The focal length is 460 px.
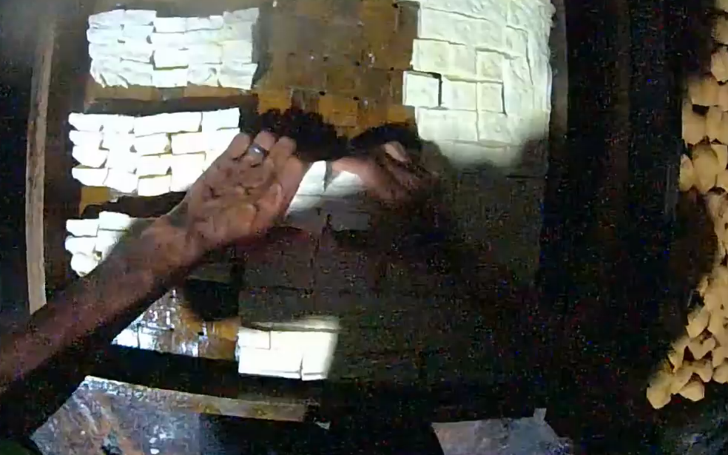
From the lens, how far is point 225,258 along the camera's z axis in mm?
443

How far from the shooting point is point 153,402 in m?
1.28

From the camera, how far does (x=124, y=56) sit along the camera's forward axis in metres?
0.39

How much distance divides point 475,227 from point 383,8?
0.833ft

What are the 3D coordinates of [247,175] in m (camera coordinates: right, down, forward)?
(-0.104, -0.047, 0.399)

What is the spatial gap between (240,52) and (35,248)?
0.30 meters

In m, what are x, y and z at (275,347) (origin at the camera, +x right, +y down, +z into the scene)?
(-0.093, 0.131, 0.478)

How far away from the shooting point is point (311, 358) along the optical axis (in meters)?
0.48

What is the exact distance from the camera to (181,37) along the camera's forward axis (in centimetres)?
40.4

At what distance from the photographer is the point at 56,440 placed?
1.25 meters

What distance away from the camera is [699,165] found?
1.332 ft

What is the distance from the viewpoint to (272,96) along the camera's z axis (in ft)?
1.49

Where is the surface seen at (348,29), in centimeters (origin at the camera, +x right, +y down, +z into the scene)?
(-1.1, -21.1, 45.7)

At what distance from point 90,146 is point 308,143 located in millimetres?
230

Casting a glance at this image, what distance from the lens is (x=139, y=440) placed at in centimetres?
130.1
